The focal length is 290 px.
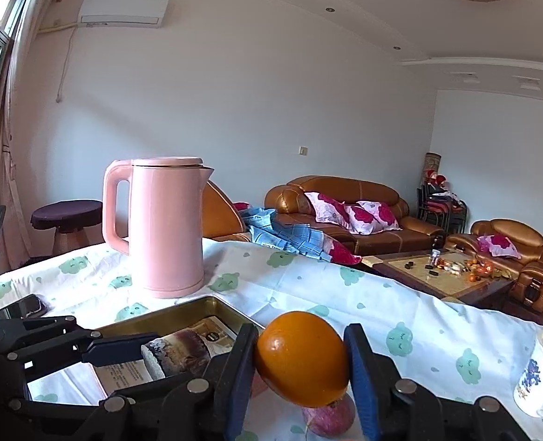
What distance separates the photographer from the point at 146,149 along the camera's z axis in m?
2.303

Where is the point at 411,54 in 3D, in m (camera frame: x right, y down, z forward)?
(1.880, -2.441, 3.206)

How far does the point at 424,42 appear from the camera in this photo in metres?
2.759

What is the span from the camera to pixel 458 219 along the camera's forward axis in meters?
3.544

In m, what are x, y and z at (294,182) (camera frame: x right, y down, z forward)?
(0.233, -0.401, 2.996)

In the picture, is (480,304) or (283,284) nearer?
(283,284)

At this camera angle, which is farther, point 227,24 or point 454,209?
point 454,209

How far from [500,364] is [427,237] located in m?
3.087

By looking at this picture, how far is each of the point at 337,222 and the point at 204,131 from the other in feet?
4.863

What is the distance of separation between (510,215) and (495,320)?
4013mm

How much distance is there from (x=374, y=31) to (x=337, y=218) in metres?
2.535

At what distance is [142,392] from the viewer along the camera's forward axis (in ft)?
0.372

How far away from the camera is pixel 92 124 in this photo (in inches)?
78.87

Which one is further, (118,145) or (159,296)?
(118,145)

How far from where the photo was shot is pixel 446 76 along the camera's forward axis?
11.160 feet

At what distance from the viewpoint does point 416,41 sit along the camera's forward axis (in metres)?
2.816

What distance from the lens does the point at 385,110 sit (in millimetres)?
3562

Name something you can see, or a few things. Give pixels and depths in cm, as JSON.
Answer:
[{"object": "pink round fruit", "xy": [328, 416], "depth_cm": 20.2}]
